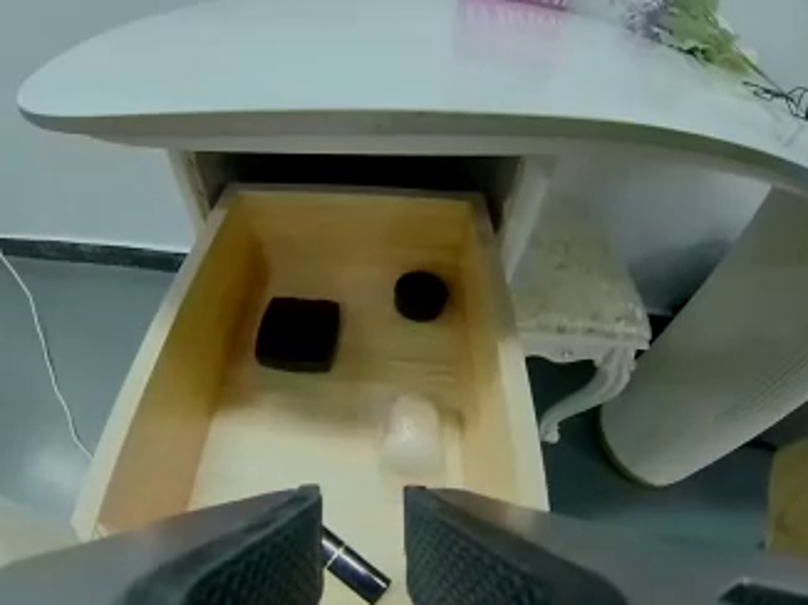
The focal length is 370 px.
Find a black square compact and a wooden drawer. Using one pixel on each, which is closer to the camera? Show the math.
Black square compact: at (298, 331), depth ≈ 31.0 cm
Wooden drawer: at (159, 397), depth ≈ 20.0 cm
Depths: 20.0 < 31.0
Closer to the camera: wooden drawer
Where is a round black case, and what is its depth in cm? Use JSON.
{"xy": [425, 296], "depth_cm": 33.5}
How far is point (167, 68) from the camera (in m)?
0.15
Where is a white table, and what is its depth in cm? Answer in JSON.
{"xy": [385, 75], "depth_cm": 12.6}
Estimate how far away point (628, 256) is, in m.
0.76
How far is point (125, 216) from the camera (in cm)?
98.1
